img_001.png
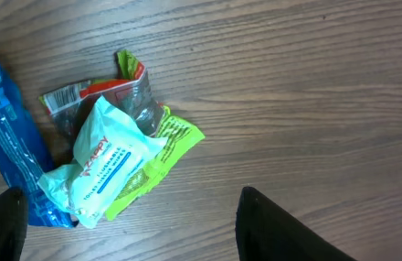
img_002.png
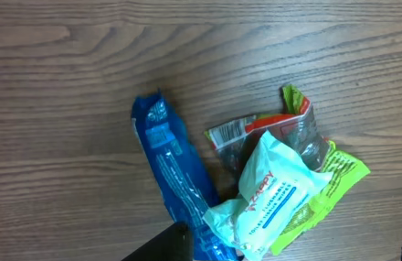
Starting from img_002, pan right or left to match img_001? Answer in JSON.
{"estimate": "right"}
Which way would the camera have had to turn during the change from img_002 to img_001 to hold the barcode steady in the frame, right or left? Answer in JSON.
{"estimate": "left"}
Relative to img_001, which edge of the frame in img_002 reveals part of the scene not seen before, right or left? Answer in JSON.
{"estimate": "left"}
